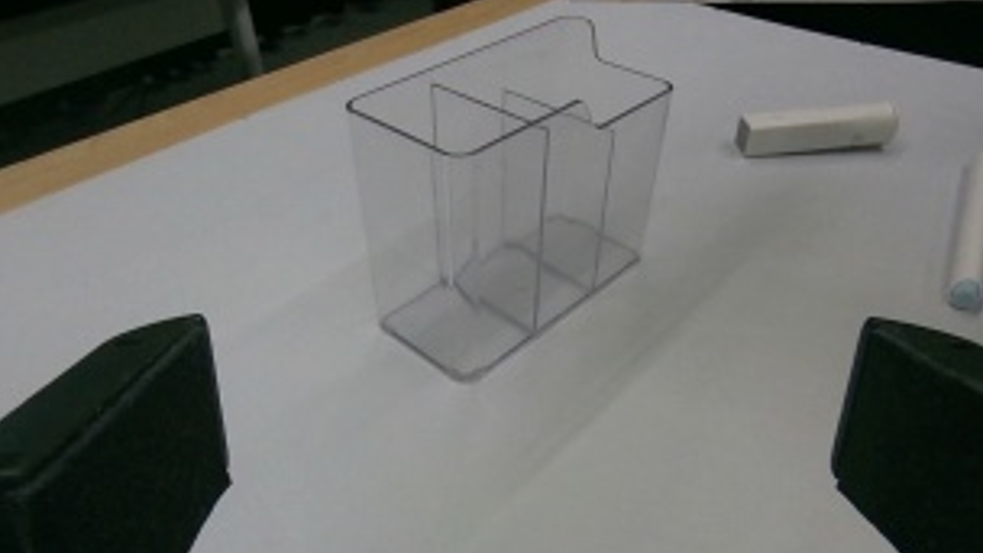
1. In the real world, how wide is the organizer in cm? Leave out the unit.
13.4
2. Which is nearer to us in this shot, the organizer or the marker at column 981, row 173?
organizer
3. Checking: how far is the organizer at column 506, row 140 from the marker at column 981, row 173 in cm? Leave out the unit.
30.9
